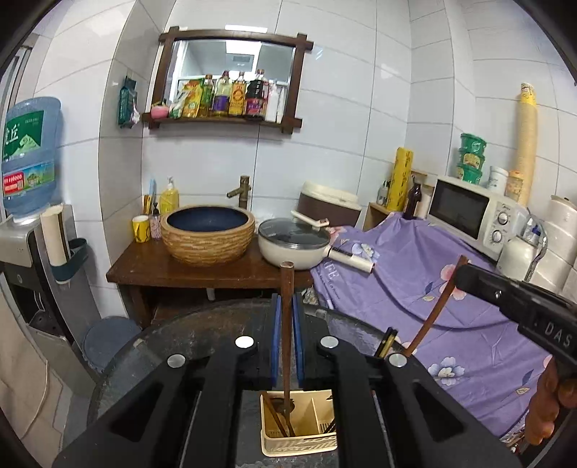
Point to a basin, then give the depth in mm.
207,234, 705 mm
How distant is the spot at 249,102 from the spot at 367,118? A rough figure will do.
683 mm.
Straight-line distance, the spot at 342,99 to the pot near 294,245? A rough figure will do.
866 mm.
